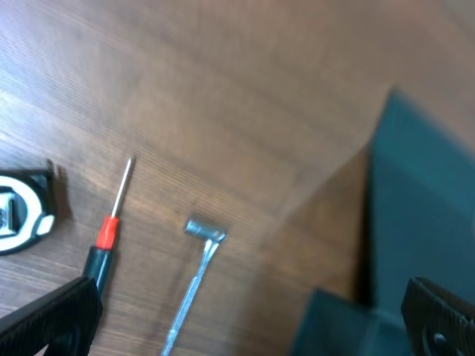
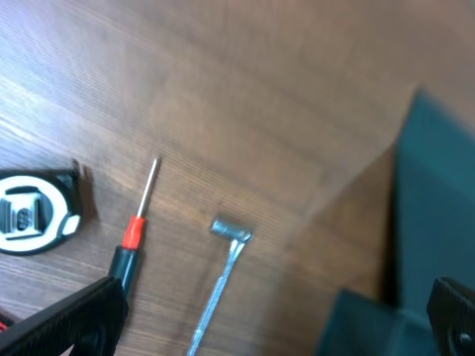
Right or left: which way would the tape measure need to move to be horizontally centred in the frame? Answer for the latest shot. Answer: right
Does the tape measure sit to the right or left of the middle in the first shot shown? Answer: left
